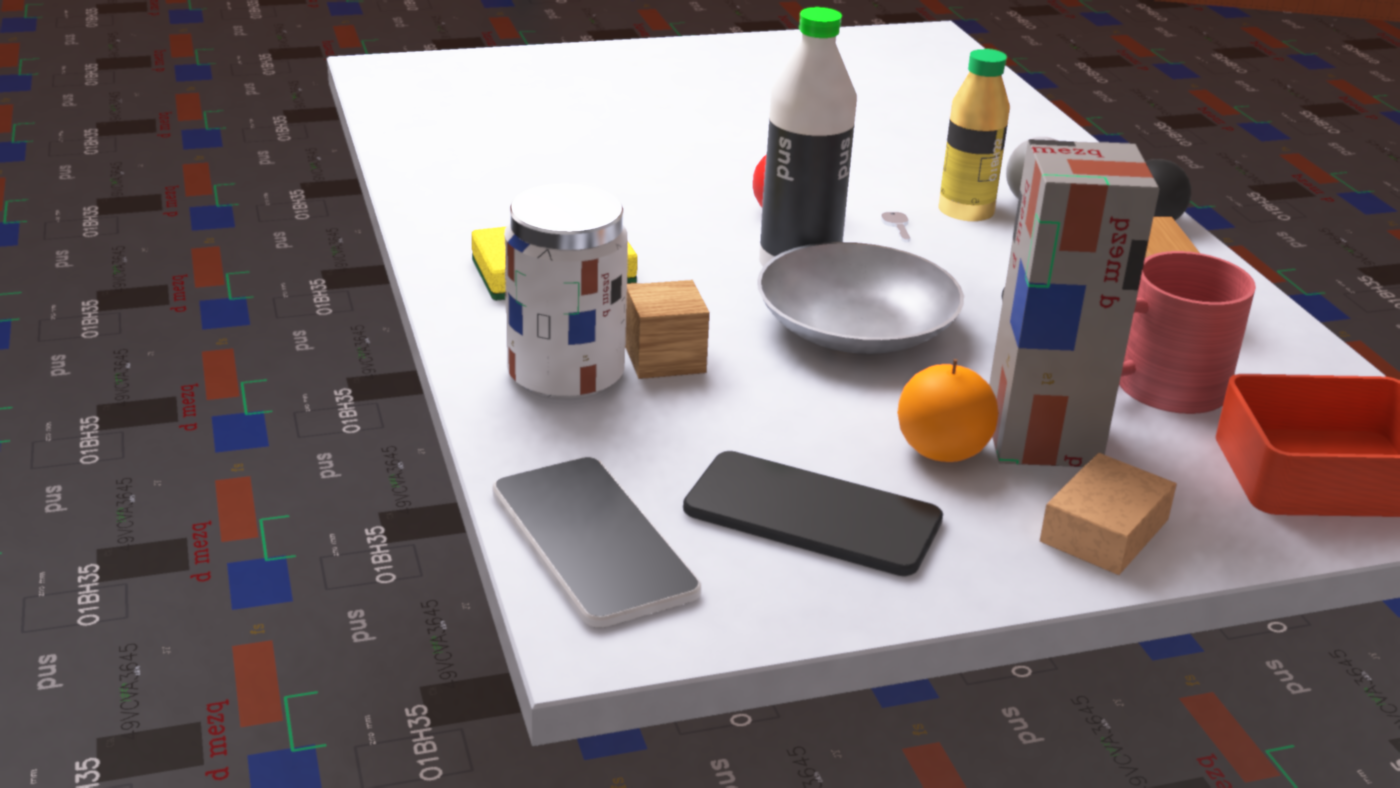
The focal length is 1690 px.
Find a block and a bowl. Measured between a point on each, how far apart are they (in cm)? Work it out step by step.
Block: pixel (666, 329), depth ~ 117.0 cm
Bowl: pixel (860, 296), depth ~ 129.8 cm
Difference across the image ~ 14.9 cm
Depth difference = 129.8 - 117.0 = 12.8 cm
Distance = sqrt(difference across the image**2 + depth difference**2) = sqrt(14.9**2 + 12.8**2) = 19.6 cm
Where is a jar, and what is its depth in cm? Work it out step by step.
Location: (566, 290)
Opposite edges: (566, 184), (566, 398)
Size in the image = 398 - 184 = 214 px
Real size ~ 14.4 cm
Depth = focal length * real size / size in the image = 1690 * 14.4 / 214 = 113.7 cm
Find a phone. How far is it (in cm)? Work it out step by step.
Location: (815, 512)
Opposite edges: (698, 479), (930, 543)
Size in the image = sqrt((930 - 698)**2 + (543 - 479)**2) = 241 px
Real size ~ 15.2 cm
Depth = focal length * real size / size in the image = 1690 * 15.2 / 241 = 106.6 cm
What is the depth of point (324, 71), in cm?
381.5
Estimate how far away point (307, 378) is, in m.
2.69
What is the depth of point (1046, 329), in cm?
106.2
